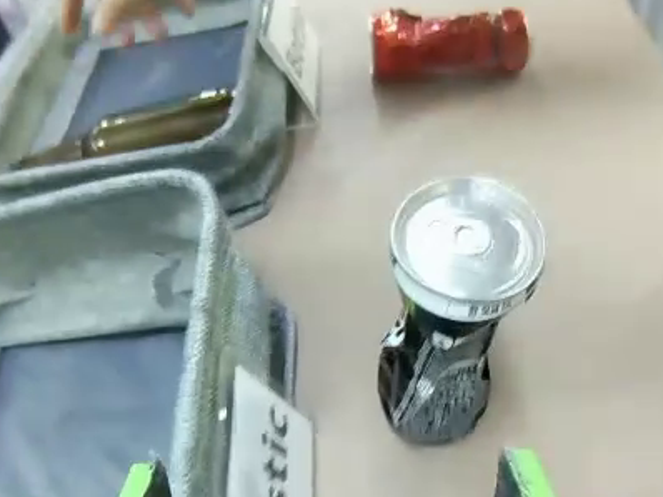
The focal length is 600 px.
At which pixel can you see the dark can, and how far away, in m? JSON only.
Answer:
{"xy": [457, 319], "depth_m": 0.192}

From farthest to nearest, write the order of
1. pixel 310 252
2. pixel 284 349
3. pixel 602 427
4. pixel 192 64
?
pixel 192 64
pixel 310 252
pixel 284 349
pixel 602 427

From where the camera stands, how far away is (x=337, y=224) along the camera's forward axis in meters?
0.385

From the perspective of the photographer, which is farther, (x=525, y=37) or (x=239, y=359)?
(x=525, y=37)

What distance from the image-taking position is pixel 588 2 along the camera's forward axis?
0.528m

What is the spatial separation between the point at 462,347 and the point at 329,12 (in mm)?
431

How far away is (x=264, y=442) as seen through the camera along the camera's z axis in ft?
0.801

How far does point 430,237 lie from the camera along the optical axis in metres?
0.206

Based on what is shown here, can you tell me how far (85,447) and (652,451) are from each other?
300 mm

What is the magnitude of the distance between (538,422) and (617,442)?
4.3cm

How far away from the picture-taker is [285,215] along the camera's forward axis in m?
0.395

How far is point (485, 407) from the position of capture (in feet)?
0.935

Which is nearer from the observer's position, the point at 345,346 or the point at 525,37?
the point at 345,346

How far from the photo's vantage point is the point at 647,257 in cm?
33.9

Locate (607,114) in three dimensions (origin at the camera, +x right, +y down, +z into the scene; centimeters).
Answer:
(20.9, -10.6, 42.3)

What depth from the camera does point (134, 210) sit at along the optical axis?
293 millimetres

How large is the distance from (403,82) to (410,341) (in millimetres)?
284

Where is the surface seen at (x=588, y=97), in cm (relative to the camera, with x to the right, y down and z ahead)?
(20.0, -12.1, 43.7)
